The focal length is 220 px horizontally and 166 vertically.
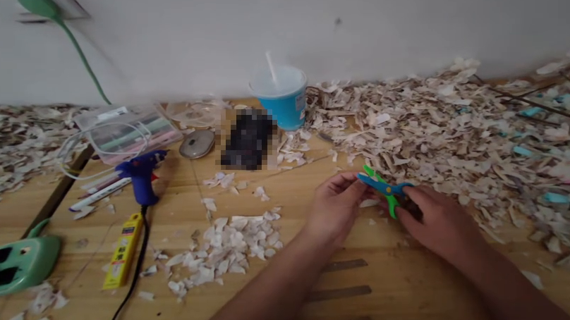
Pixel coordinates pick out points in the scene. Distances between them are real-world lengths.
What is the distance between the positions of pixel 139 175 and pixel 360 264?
38.8cm

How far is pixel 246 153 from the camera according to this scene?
449 millimetres

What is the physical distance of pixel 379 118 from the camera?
416 mm

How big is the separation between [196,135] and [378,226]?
41.1cm

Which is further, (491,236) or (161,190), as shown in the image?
(161,190)

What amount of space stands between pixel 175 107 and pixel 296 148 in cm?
32.8

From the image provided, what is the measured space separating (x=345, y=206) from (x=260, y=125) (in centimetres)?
25.5

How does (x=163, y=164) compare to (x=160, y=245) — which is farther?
(x=163, y=164)

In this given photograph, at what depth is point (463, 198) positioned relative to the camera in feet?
1.106

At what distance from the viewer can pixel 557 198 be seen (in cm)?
29.7

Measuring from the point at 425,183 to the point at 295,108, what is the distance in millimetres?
276

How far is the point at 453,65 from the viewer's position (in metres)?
0.411

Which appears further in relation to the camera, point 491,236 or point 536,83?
point 536,83

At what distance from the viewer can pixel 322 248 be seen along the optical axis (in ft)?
0.929

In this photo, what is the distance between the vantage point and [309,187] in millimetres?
396

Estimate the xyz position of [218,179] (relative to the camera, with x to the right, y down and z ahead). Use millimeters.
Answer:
(-121, 45, 434)

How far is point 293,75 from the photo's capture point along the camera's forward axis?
338mm

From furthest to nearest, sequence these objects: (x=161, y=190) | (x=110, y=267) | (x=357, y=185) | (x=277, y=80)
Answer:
(x=161, y=190), (x=110, y=267), (x=277, y=80), (x=357, y=185)

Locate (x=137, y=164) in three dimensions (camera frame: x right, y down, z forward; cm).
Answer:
(-24.1, 0.6, 39.7)

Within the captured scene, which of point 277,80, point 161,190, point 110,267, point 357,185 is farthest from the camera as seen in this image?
point 161,190

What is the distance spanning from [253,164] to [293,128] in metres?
0.125

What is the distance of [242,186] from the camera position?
16.46 inches

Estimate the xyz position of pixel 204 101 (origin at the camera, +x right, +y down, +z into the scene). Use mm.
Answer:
(-193, -189, 546)
